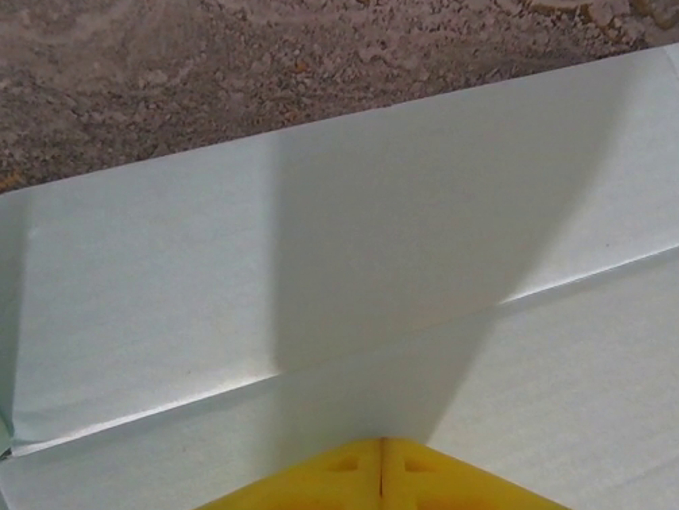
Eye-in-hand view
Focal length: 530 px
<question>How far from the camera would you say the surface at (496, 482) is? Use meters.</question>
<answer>Approx. 0.071 m.</answer>
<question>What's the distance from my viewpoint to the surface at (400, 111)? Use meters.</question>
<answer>Approx. 0.094 m.</answer>
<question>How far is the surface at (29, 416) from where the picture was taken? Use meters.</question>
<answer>Approx. 0.085 m.</answer>
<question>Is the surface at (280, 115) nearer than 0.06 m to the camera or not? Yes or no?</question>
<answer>No.</answer>
